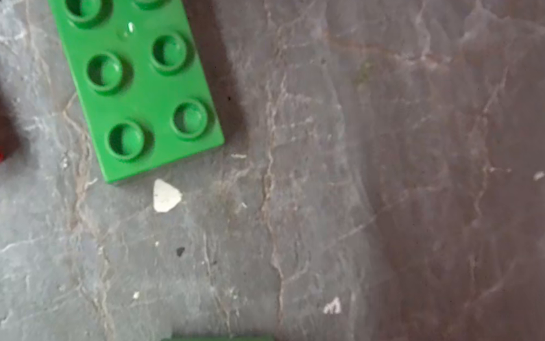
[request] camera to the spot at pixel (328, 227) longer than camera to the spot at pixel (57, 256)?
[reply] Yes.
[request] Give me the depth of the spot at pixel (427, 239). I need it in centimetres. Number only.
[reply] 14.4
[request] Need the farther of the spot at pixel (392, 244) and the spot at pixel (173, 97) from the camera.
[reply] spot at pixel (392, 244)
[request] For the spot at pixel (106, 106) and the spot at pixel (544, 94), which is farther from the camera?
[reply] spot at pixel (544, 94)
[request] Using depth, how far is the spot at pixel (544, 94) from the spot at pixel (427, 239)? I need it in centimetres. Number only.
[reply] 6.1
